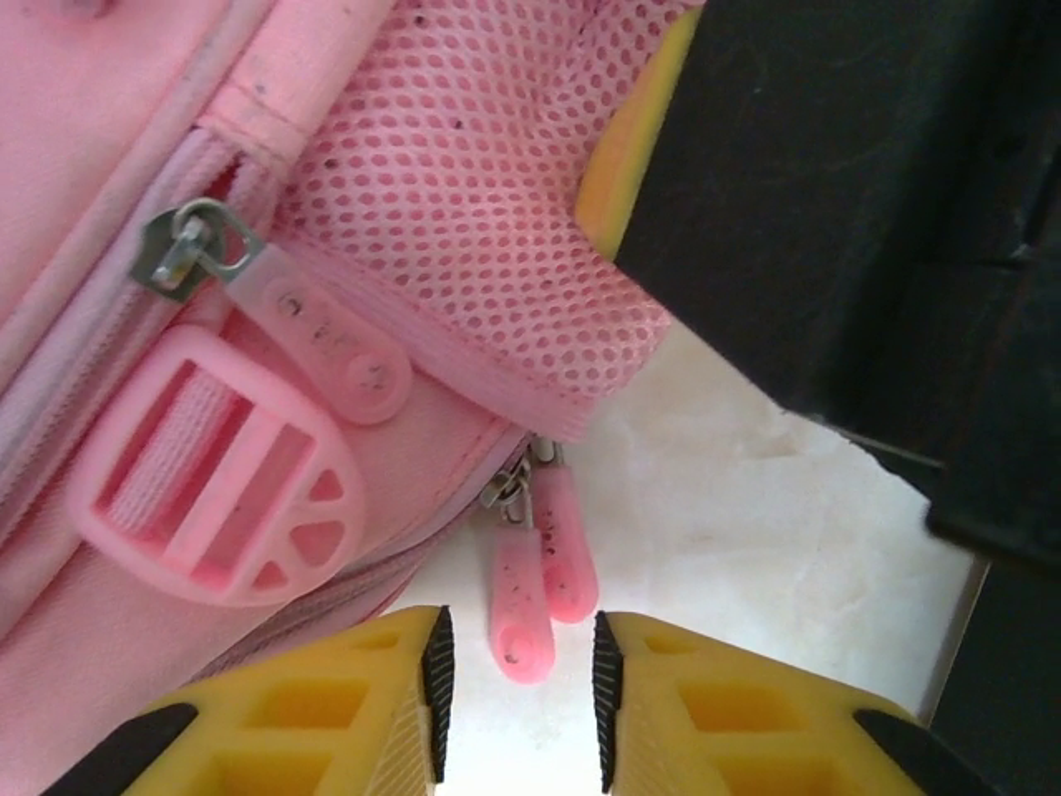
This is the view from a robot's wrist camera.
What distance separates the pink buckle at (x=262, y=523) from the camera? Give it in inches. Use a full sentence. From the lens, the pink buckle at (x=262, y=523) is about 3.6 inches away.
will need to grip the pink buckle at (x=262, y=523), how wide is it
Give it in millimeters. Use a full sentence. Edge to edge, the pink buckle at (x=262, y=523) spans 40 millimeters.
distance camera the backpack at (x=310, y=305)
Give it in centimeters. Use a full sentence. In this image, the depth of the backpack at (x=310, y=305) is roughly 9.2 centimeters.
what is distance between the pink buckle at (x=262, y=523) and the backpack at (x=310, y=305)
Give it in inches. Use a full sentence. The 3D distance between the pink buckle at (x=262, y=523) and the backpack at (x=310, y=305) comes to 1.2 inches.
